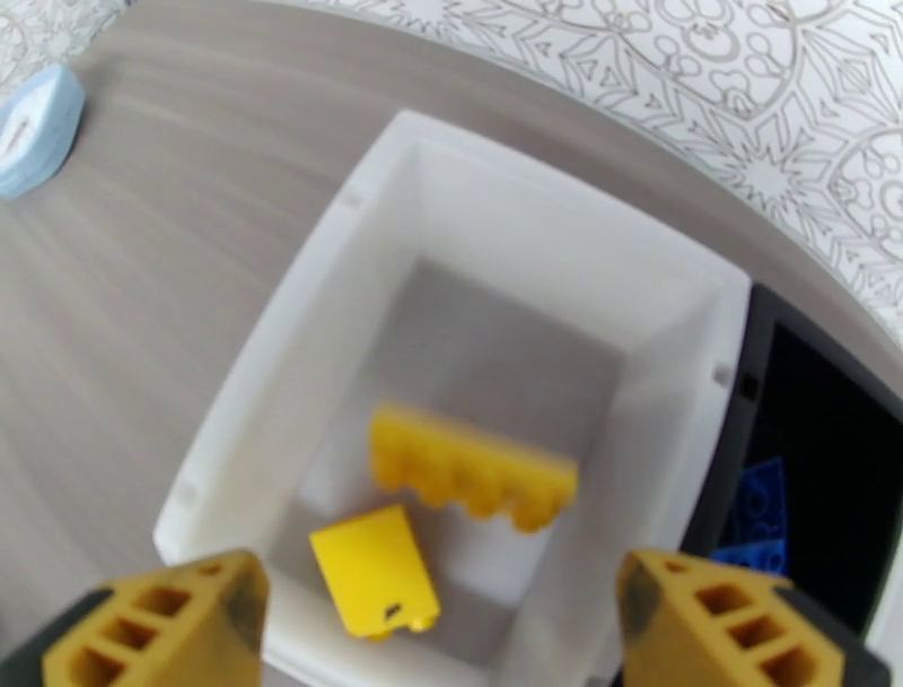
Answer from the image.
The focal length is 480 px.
The left-right offset of the small yellow lego seen at (368, 554) with respect to the end effector is 3 centimetres to the left.
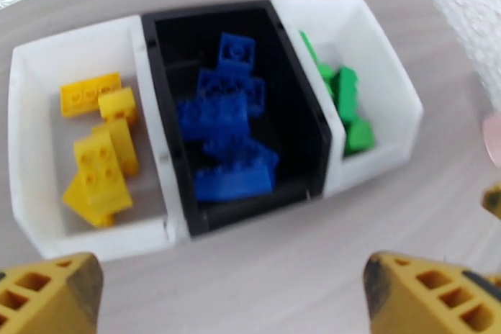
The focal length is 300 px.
The left-right offset of the green lego seen at (360, 140) with respect to the end effector is 13 centimetres to the right.
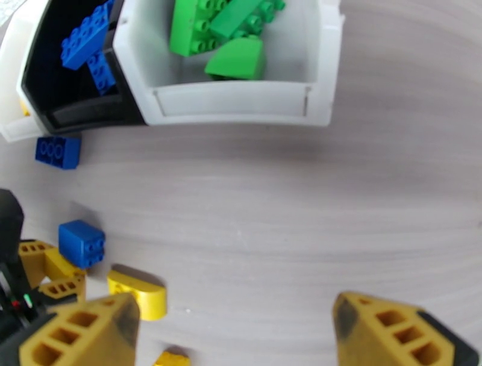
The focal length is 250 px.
The left-right offset of the blue brick seen at (81, 242) with respect to the end effector is 14 centimetres to the left.
